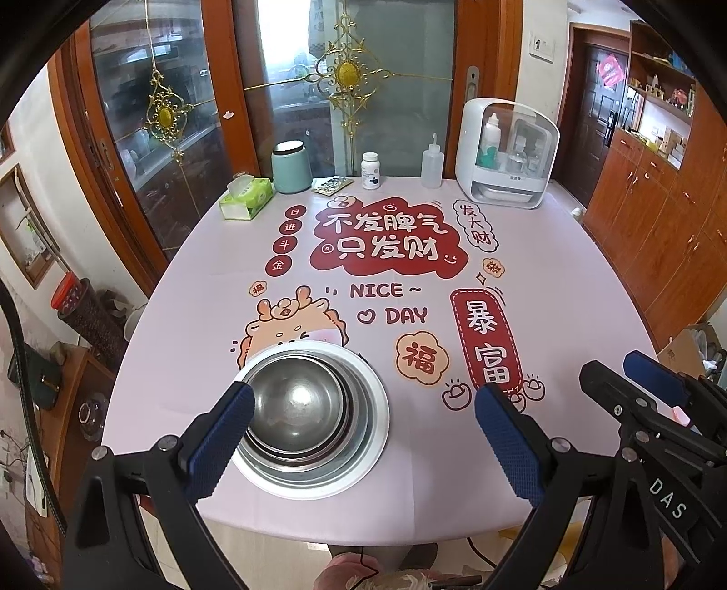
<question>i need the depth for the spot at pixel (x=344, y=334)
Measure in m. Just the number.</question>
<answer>0.440</answer>
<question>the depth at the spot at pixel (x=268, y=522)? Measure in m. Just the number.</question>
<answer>0.261</answer>
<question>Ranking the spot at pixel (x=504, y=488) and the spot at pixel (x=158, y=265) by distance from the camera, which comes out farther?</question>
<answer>spot at pixel (x=158, y=265)</answer>
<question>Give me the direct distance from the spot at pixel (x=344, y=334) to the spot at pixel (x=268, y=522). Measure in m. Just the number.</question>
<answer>0.303</answer>
